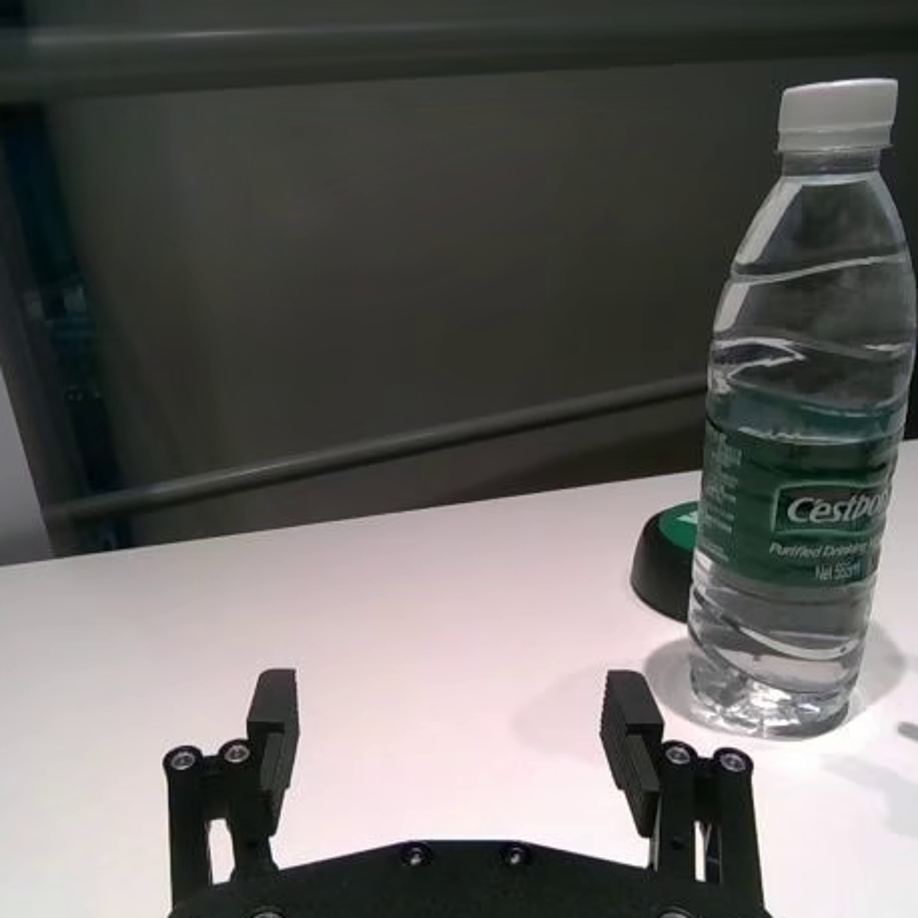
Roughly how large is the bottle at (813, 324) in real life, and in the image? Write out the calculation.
Real size ≈ 22.5 cm
Endpoints: (780, 734), (834, 83)
Apparent size = sqrt((834 - 780)^2 + (734 - 83)^2) = 653 px
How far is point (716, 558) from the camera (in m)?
0.291
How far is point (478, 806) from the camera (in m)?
0.281
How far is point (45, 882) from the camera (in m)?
0.265
